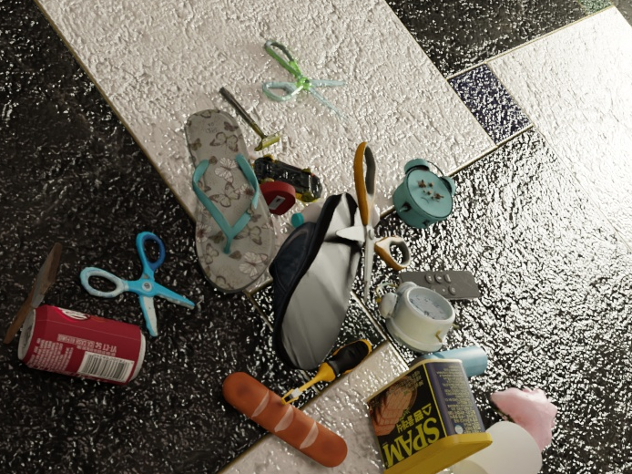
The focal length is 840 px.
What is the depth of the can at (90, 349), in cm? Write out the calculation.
Edge pixels: (21, 332), (143, 359)
Actual size across the view ≈ 12.6 cm
Apparent size = √((143 - 21)² + (359 - 332)²) = 125 px
Distance from the camera = focal length · actual size / apparent size = 840 · 12.6 / 125 = 84.7 cm
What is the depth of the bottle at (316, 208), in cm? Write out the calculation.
Edge pixels: (292, 215), (379, 215)
Actual size across the view ≈ 11.9 cm
Apparent size = 379 - 292 = 87 px
Distance from the camera = focal length · actual size / apparent size = 840 · 11.9 / 87 = 114.9 cm
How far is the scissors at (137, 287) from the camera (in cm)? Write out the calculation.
Edge pixels: (143, 231), (192, 308)
Actual size across the view ≈ 10.4 cm
Apparent size = √((192 - 143)² + (308 - 231)²) = 91 px
Distance from the camera = focal length · actual size / apparent size = 840 · 10.4 / 91 = 96.0 cm
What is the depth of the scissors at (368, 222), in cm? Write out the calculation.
Edge pixels: (357, 146), (403, 269)
Actual size across the view ≈ 17.5 cm
Apparent size = √((403 - 357)² + (269 - 146)²) = 131 px
Distance from the camera = focal length · actual size / apparent size = 840 · 17.5 / 131 = 112.2 cm
